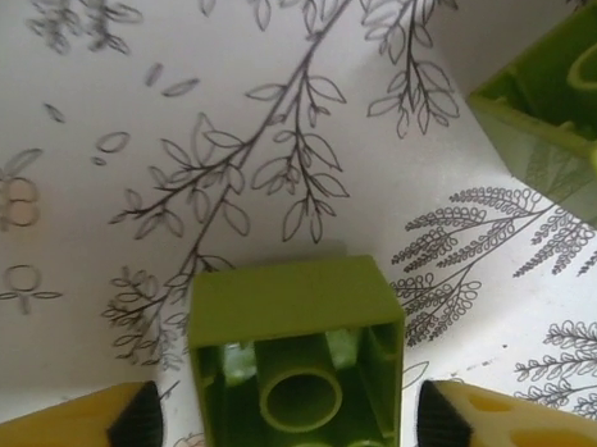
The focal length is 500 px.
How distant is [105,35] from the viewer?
0.072 m

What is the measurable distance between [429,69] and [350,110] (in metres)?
0.014

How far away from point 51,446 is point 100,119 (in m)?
0.049

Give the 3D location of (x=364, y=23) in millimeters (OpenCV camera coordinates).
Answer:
(10, -31, 77)

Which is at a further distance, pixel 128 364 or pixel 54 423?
pixel 128 364

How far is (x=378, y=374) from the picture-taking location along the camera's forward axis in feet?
0.267

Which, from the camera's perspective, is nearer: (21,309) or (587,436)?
(587,436)

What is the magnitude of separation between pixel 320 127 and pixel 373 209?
1.8cm

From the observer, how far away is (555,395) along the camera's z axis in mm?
116

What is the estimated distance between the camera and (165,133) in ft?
0.261

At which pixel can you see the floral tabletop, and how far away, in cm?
(58, 68), 7.3 cm

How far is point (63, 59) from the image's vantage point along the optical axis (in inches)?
2.87

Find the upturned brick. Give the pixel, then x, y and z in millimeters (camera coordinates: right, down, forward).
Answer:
(596,106), at (39, -15, 66)

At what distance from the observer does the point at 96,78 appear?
75mm

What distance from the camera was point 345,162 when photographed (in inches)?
3.37

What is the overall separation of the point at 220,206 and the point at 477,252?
5.0cm

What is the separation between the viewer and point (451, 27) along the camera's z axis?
7.9 centimetres

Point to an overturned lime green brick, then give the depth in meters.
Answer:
[295, 310], 0.075 meters

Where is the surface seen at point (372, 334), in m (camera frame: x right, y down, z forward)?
(0.012, 0.018, 0.079)
